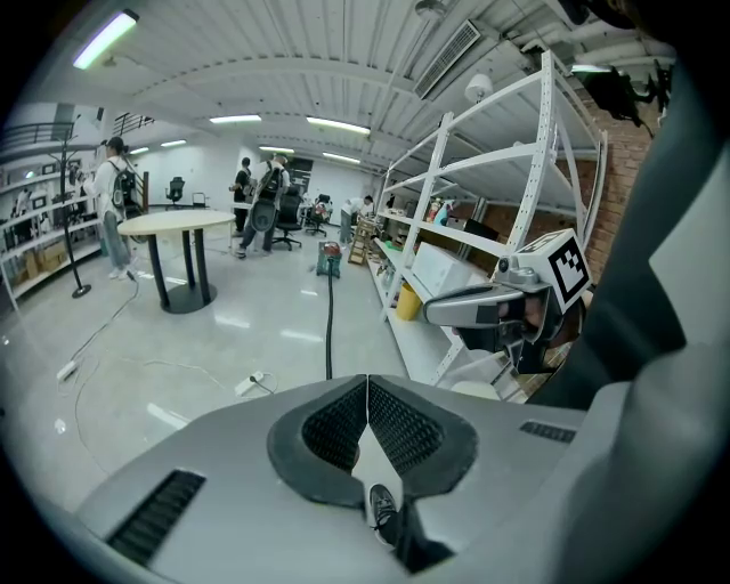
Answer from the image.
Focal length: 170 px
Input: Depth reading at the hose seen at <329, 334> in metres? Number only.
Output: 1.39
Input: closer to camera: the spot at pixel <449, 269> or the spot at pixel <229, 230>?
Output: spot at pixel <449, 269>
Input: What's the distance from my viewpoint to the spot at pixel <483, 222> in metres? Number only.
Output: 1.40
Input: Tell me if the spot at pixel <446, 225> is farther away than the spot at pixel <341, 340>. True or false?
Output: false
